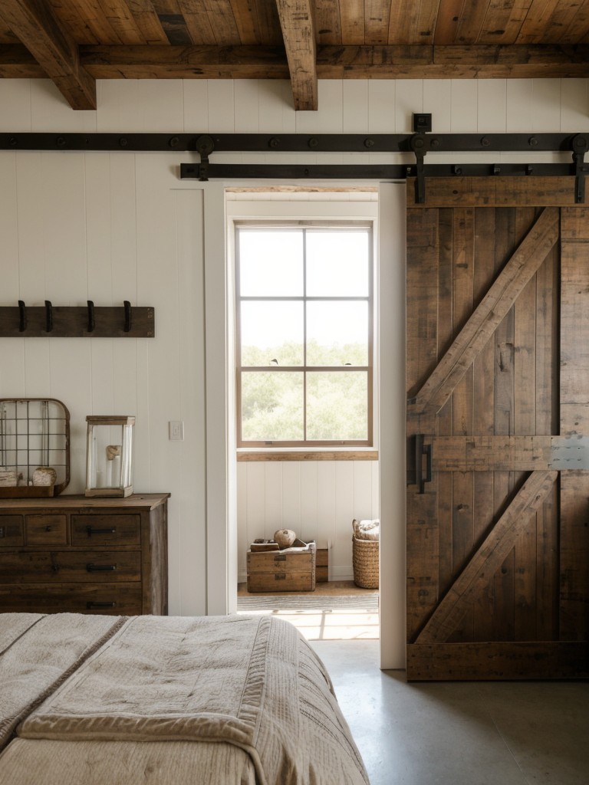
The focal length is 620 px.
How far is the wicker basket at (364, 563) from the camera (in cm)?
440.6
